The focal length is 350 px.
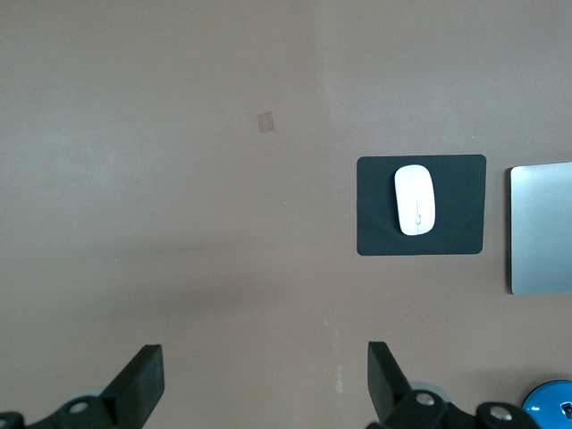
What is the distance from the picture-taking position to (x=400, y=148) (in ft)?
1.811

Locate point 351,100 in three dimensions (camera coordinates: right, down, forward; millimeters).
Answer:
(99, -185, 544)

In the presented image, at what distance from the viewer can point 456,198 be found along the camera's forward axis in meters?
0.560

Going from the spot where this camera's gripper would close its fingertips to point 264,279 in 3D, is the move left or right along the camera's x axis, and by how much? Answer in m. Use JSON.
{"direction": "left", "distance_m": 0.032}

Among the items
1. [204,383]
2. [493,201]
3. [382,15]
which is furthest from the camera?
[204,383]

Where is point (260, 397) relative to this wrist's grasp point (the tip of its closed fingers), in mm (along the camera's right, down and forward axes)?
(-41, 261, 459)

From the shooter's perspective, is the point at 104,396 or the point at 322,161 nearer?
the point at 104,396

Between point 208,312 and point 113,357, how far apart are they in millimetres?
200

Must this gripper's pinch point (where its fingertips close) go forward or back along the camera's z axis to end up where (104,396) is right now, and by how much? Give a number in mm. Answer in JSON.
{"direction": "back", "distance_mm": 50}

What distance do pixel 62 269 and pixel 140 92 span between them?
1.102ft

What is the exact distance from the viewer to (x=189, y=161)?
56.6cm

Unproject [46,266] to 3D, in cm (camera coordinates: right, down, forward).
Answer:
(-42.4, 8.5, 60.2)

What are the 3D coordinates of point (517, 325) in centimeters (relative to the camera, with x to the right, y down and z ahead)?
(39.0, 18.4, 58.7)

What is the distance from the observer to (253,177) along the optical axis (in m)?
0.566

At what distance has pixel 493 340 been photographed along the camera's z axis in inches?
23.32

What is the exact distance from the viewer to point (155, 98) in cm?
55.3

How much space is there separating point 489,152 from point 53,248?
74.7cm

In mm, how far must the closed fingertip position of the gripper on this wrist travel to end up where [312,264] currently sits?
423

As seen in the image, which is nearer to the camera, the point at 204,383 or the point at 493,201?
the point at 493,201

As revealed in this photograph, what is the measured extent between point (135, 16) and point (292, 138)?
0.310 m

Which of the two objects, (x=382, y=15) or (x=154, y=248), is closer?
(x=382, y=15)

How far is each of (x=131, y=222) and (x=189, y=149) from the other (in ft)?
0.523

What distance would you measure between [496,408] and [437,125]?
1.713 ft

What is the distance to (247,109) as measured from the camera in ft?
1.808

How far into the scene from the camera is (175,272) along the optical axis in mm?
594

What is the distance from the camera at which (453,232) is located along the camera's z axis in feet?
1.864

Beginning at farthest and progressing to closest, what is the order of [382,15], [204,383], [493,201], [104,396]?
[204,383] > [493,201] > [382,15] > [104,396]
